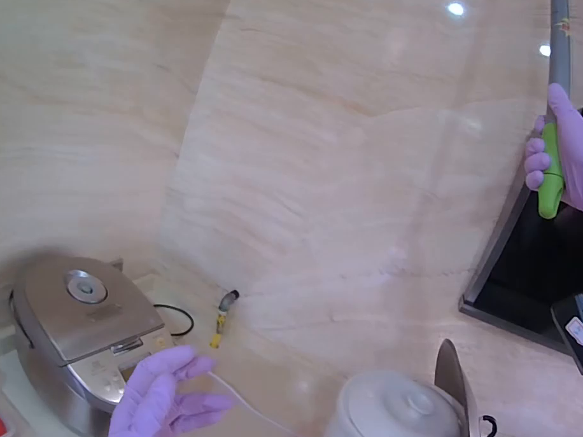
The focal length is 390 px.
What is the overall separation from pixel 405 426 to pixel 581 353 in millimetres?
410

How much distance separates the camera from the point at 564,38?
1.058 ft

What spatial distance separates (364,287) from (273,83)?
55.3cm

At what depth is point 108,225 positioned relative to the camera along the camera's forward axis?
103.9cm

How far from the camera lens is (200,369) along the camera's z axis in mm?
279

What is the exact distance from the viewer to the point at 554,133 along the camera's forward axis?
29.8 cm

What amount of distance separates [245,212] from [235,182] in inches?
3.28

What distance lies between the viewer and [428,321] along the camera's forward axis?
88.2 cm

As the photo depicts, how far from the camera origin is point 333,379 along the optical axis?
928 mm

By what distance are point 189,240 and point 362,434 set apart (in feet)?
2.463

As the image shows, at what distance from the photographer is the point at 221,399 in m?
0.282

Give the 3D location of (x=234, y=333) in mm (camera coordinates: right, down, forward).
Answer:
(-168, 325, 1077)

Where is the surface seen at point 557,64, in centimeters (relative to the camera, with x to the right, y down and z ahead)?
(27.7, -16.7, 32.1)

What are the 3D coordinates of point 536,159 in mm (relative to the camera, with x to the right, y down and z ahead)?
(219, -54, 301)

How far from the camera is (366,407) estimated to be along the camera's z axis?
59.5 centimetres

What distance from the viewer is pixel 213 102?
1.012 meters

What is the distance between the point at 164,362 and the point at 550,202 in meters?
0.342
